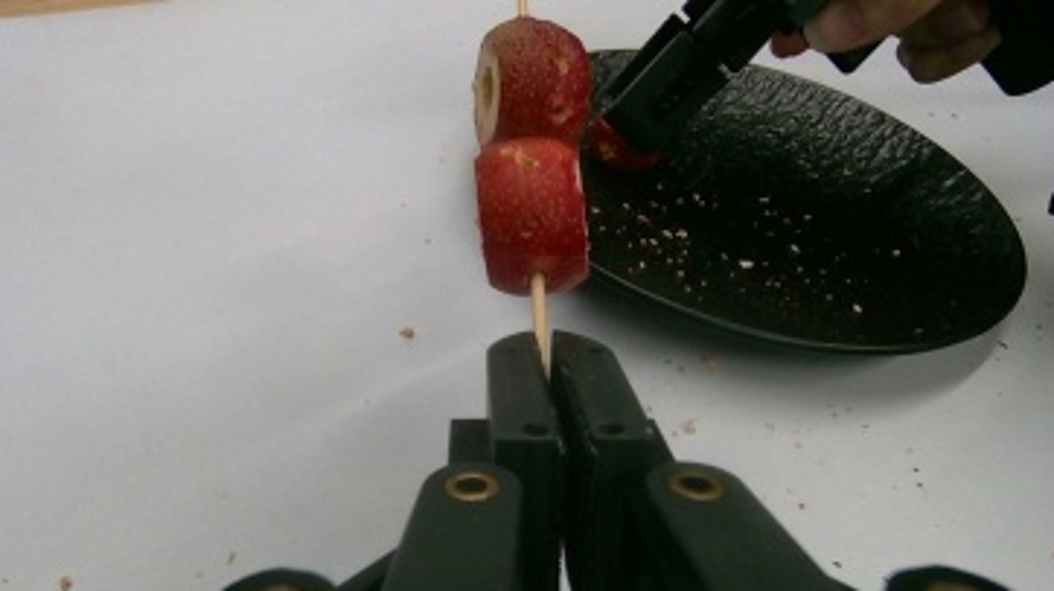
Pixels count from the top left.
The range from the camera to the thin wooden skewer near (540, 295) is 11.0 cm.
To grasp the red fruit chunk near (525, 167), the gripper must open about 1.8 cm.
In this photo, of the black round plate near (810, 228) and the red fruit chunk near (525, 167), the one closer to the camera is the red fruit chunk.
